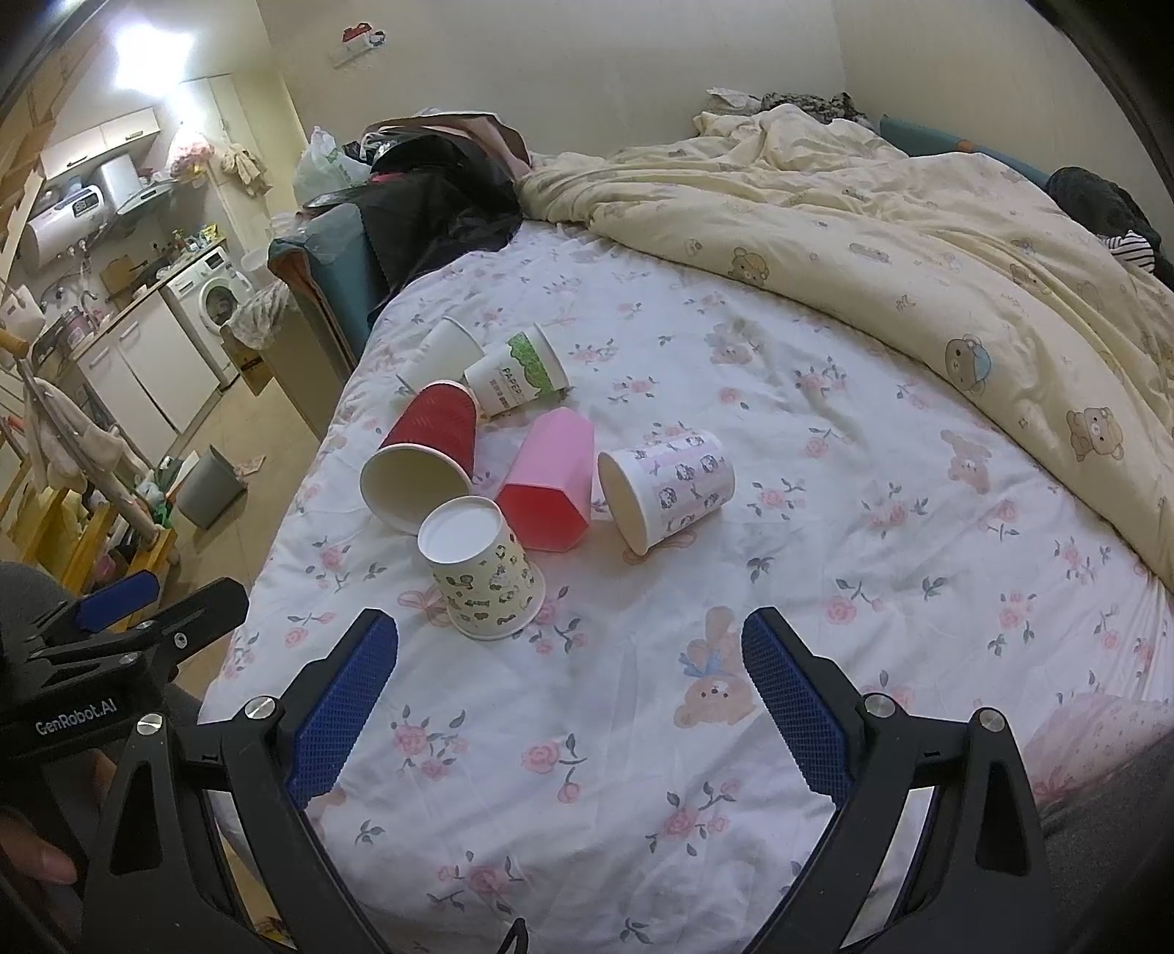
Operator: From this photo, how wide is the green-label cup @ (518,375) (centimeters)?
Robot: 5.6 centimeters
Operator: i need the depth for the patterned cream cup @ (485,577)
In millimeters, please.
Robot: 252 millimeters
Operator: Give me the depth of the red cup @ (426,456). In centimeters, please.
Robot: 30.3 centimeters
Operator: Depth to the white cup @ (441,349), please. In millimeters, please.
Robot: 440 millimeters
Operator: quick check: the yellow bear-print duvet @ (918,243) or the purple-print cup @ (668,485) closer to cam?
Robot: the purple-print cup
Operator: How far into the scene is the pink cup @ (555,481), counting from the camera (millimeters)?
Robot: 284 millimeters
